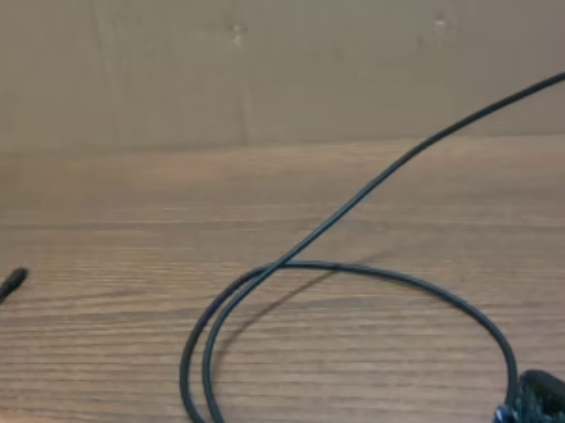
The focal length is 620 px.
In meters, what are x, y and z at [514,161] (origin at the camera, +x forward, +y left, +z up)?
(0.557, -0.200, 0.045)

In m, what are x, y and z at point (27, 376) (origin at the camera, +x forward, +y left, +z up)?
(0.369, 0.158, -0.102)

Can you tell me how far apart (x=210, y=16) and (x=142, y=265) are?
10.71 inches

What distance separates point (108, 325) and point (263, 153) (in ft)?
0.903

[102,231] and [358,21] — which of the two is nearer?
[102,231]

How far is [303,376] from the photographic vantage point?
353 mm

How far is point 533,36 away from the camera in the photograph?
564 millimetres

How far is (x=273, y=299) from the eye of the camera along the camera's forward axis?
0.417 metres

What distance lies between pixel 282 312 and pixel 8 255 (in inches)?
9.78

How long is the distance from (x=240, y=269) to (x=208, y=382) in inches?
4.59

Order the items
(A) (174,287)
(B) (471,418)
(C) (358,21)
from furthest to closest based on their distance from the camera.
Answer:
(C) (358,21)
(A) (174,287)
(B) (471,418)

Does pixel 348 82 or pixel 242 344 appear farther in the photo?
pixel 348 82

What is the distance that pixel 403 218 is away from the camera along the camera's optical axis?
1.615 ft

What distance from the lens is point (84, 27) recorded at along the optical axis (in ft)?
2.039

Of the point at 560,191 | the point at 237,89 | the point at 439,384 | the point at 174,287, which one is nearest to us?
the point at 439,384

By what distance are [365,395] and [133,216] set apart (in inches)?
11.12

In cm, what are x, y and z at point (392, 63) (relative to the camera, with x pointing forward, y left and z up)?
(59.3, -10.3, 14.2)

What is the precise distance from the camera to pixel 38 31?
2.071 feet

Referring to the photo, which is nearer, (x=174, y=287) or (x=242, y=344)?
(x=242, y=344)

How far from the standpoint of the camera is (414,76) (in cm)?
59.6

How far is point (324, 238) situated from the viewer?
1.558 feet

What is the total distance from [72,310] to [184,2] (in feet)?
1.082

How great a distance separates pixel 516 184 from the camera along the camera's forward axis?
0.520m
